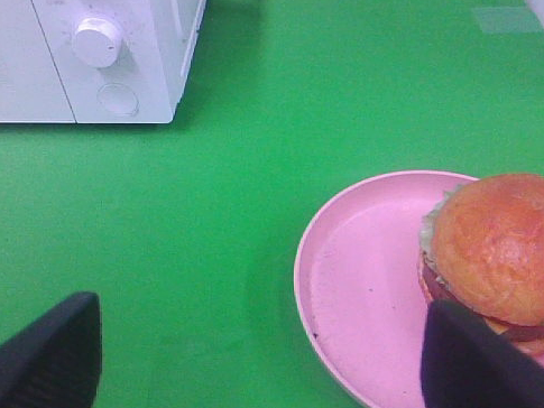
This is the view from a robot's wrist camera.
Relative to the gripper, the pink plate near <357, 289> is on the right.
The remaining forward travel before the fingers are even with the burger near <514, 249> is 173 millimetres.
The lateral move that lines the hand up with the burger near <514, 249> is 139 millimetres to the right.
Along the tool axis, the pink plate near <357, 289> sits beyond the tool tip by 251 millimetres.
